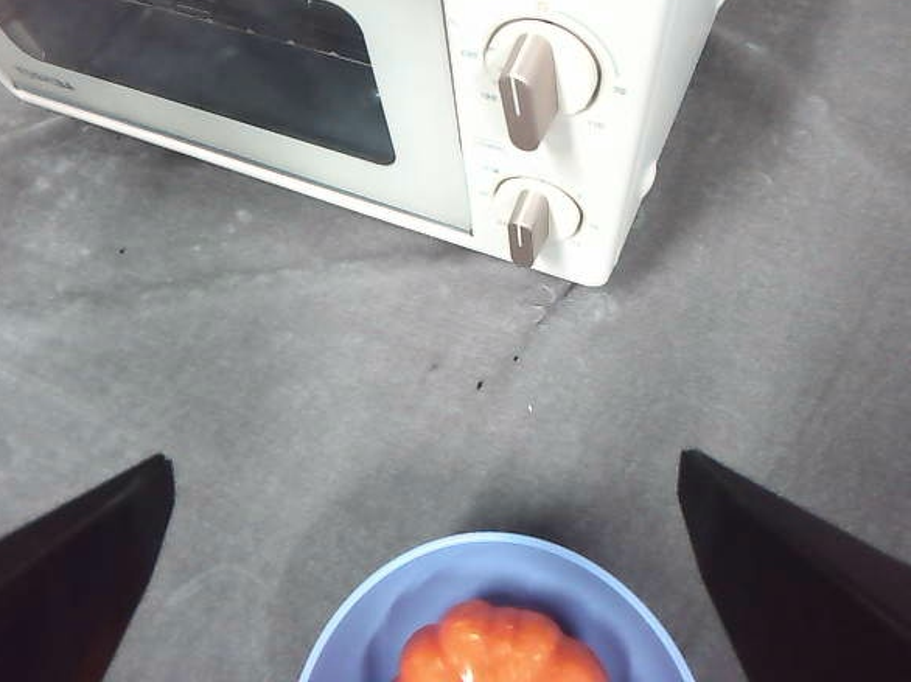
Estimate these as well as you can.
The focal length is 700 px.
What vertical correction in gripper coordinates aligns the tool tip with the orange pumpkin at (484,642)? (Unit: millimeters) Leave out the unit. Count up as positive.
-114

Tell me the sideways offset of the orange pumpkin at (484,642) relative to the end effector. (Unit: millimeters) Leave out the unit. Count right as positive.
18

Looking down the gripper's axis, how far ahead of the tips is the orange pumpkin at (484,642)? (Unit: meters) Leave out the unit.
0.071

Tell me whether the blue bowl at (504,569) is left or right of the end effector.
right

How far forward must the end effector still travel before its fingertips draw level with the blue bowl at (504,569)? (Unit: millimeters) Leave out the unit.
109

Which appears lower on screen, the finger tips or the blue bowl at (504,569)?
the blue bowl at (504,569)

